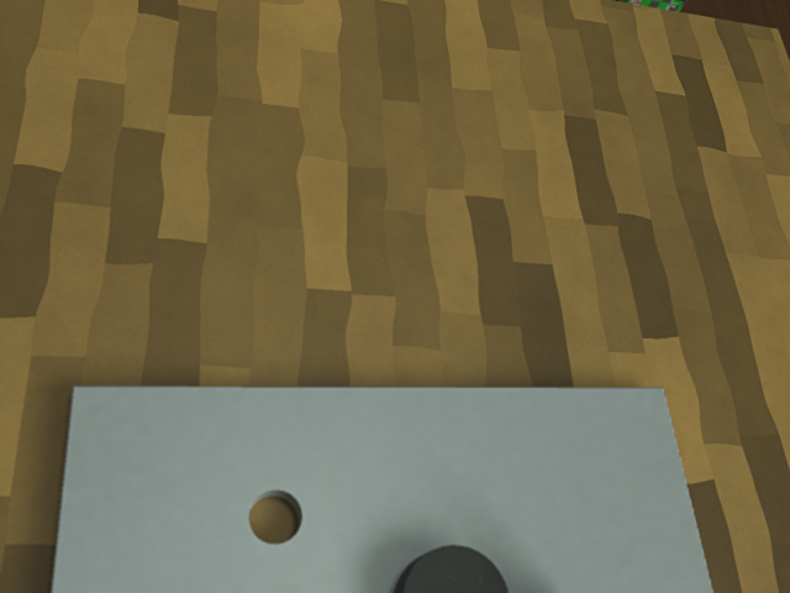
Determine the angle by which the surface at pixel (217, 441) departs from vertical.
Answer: about 90°
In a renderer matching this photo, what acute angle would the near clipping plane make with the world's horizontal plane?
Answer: about 30°
